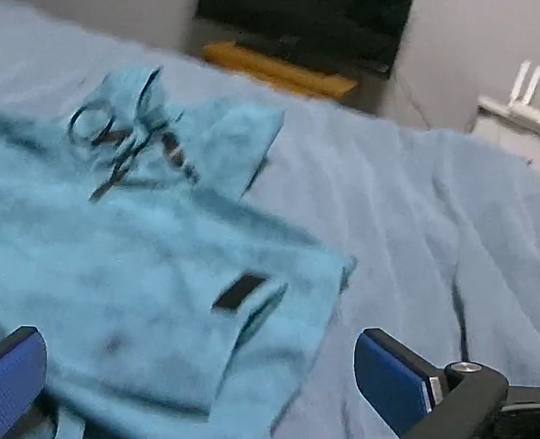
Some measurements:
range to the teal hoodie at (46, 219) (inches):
23.5
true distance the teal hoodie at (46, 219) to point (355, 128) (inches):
28.7
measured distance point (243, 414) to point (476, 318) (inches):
13.2
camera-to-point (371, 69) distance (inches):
80.5
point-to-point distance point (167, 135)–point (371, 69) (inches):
56.4
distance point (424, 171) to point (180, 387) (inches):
28.5
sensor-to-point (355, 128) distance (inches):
45.5
